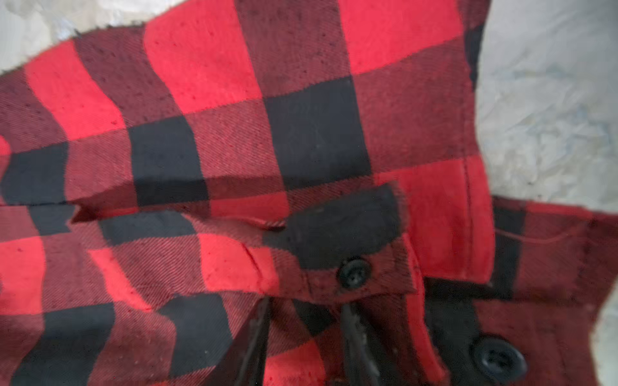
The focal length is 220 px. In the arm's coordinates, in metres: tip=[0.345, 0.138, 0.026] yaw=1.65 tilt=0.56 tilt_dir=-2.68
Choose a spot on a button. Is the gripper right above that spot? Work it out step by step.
Button: pixel (500, 363)
Spot straight below the gripper: (302, 314)
Error right in the picture: about 0.076 m
Error up in the picture: about -0.012 m
Picture right, in the arm's axes = (cos(yaw), sin(yaw)) = (cos(1.65), sin(1.65)) = (-0.079, 0.997)
Picture up, in the arm's axes = (-sin(yaw), cos(yaw)) = (-0.997, -0.079)
Move = error right * picture right + error up * picture up = 0.076 * (-0.079, 0.997) + (-0.012) * (-0.997, -0.079) = (0.006, 0.077) m
Goal = tip + move = (0.345, 0.138) + (0.006, 0.077) = (0.351, 0.215) m
Distance to move = sqrt(0.006^2 + 0.077^2) = 0.077 m
Lined up (within 0.02 m)? 0.077 >= 0.02, so no
